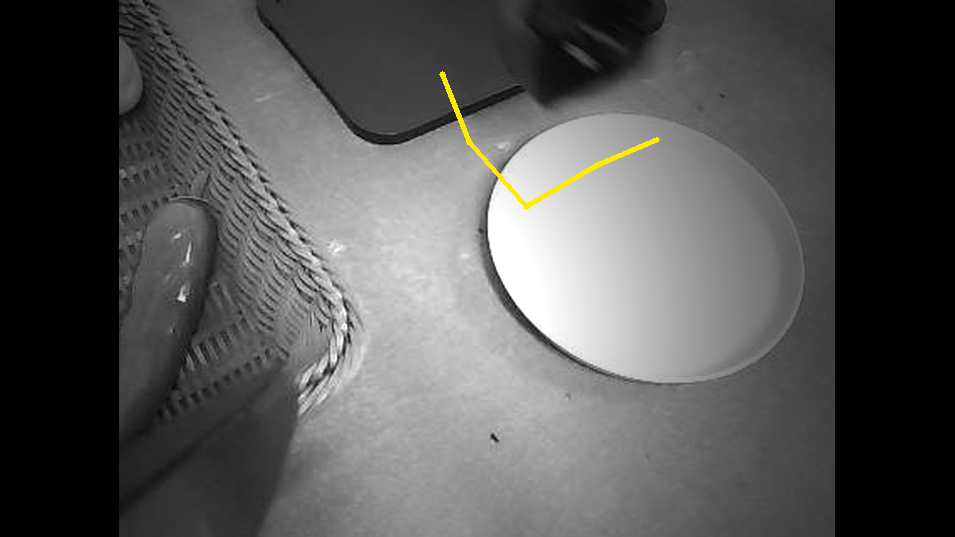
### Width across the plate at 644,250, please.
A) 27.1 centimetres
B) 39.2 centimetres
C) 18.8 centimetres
C)

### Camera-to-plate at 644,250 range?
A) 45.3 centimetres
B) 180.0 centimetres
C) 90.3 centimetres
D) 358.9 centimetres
A)

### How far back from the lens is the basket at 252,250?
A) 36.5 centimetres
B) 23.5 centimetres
A)

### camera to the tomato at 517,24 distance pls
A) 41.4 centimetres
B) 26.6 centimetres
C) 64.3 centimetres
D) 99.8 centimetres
A)

